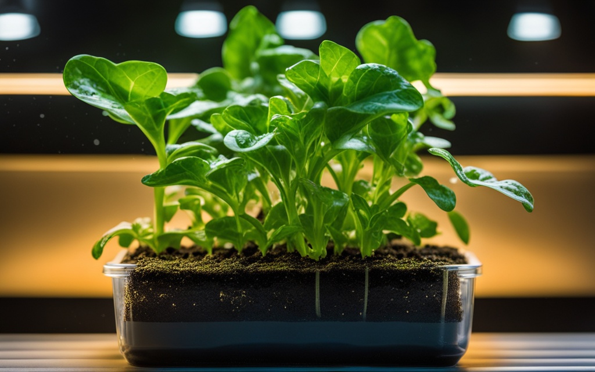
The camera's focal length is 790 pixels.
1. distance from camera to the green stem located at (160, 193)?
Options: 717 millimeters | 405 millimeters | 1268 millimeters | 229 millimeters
405 millimeters
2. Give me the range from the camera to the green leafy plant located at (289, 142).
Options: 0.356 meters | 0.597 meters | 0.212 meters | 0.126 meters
0.356 meters
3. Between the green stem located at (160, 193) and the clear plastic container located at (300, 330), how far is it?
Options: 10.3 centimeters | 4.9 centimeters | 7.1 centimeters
10.3 centimeters
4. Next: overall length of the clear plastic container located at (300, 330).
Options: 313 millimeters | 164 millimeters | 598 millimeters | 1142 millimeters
164 millimeters
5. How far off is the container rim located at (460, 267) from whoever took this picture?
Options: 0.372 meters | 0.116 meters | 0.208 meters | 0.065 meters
0.372 meters
